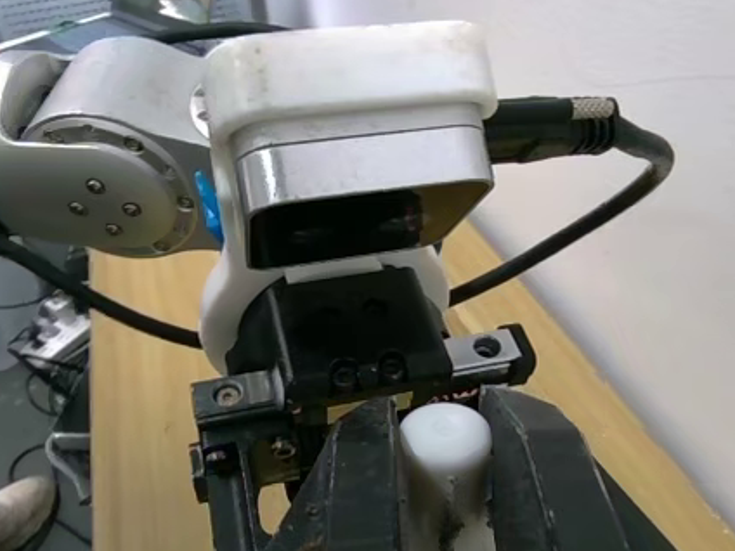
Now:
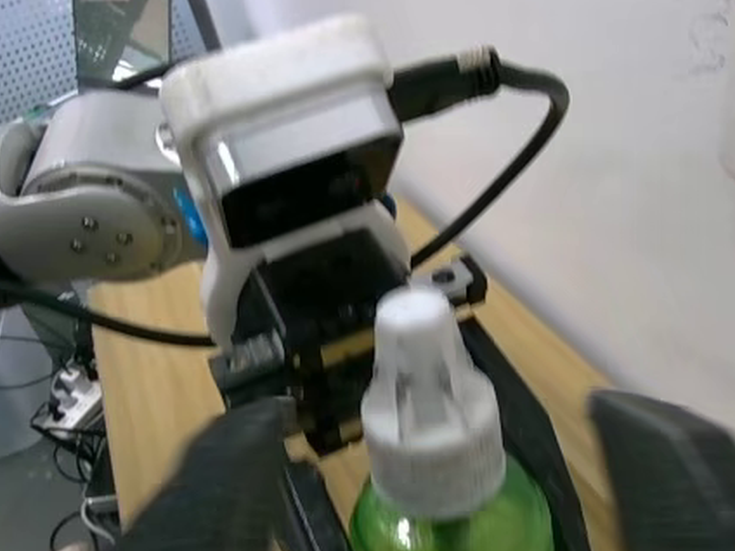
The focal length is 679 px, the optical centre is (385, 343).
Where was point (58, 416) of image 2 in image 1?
[37, 344]
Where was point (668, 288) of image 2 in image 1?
[719, 324]
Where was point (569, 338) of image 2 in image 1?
[591, 356]
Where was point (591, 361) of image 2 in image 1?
[611, 384]
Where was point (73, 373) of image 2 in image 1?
[59, 303]
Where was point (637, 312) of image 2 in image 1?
[675, 343]
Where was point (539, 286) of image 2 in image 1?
[569, 297]
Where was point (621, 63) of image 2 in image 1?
[720, 71]
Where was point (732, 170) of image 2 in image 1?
out of view
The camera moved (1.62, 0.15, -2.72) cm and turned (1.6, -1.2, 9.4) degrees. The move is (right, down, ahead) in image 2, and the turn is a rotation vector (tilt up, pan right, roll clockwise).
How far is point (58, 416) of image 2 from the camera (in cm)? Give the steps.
In image 1: (37, 344)
Lens distortion: small
With the camera's turn undone = (37, 344) rotated by (-1.6, 1.2, -9.4) degrees = (60, 418)
Parallax in x = 60 - 58 = 2 px, too small to triangulate
Depth ≈ 133.7 cm
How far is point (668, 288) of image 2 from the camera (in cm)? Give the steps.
In image 1: (719, 324)
Lens distortion: small
With the camera's turn undone = (719, 324) rotated by (-1.6, 1.2, -9.4) degrees = (730, 287)
Parallax in x = 730 - 668 = 62 px
Pixels from centre = 730 - 385 = 345 px
Depth = (focal length · move right - pixels from centre · move ahead) / parallax = (679 · 1.62 - 345 · (-2.72)) / 62 = (1099.98 - (-938.4)) / 62 = 2038.38 / 62 = 32.9 cm
